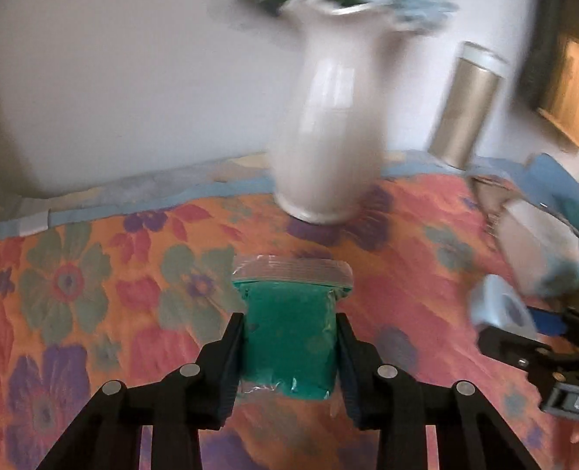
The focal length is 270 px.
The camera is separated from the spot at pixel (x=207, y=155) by 27.8 centimetres.
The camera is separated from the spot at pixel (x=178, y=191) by 23.1 centimetres.
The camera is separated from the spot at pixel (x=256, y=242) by 20.0 centimetres.
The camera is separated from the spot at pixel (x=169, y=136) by 24.7 centimetres.
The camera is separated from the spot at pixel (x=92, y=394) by 10.5 centimetres.
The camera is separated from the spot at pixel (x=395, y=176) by 28.7 centimetres.
